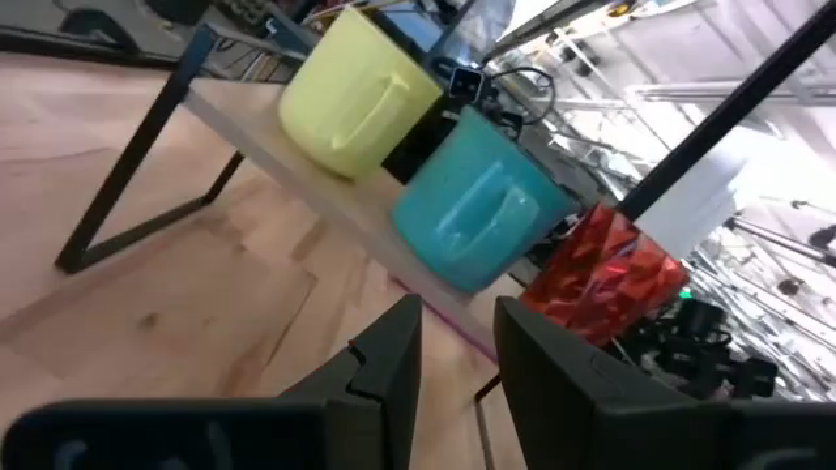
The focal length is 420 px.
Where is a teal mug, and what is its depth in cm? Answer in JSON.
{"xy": [472, 214], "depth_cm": 28.9}
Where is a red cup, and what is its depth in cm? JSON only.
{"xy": [608, 266], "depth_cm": 30.5}
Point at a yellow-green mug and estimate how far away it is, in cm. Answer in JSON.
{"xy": [348, 97], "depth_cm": 27.5}
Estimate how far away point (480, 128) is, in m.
0.289
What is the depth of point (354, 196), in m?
0.313
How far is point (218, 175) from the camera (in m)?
0.494
